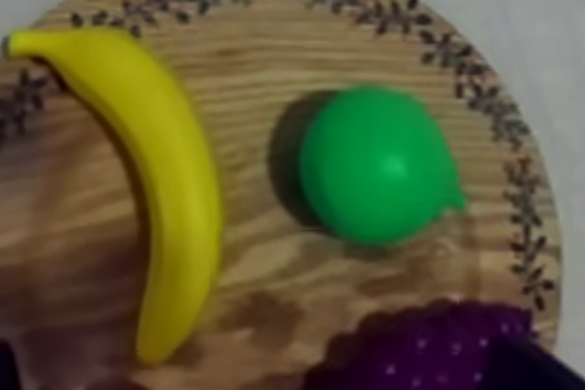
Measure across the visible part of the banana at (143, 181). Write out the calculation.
Actual span ~ 13.3 cm
Edge pixels: (78, 31), (200, 312)
Span in the image = sqrt((200 - 78)**2 + (312 - 31)**2) = 306 px
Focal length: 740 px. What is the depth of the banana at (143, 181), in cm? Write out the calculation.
Distance = focal length * actual span / span in the image = 740 * 13.3 / 306 = 32.2 cm
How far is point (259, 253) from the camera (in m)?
0.357
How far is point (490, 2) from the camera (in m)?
0.392
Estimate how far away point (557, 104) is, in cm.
39.8
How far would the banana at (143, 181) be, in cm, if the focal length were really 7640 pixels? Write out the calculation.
Distance = focal length * actual span / span in the image = 7640 * 13.3 / 306 = 332.1 cm
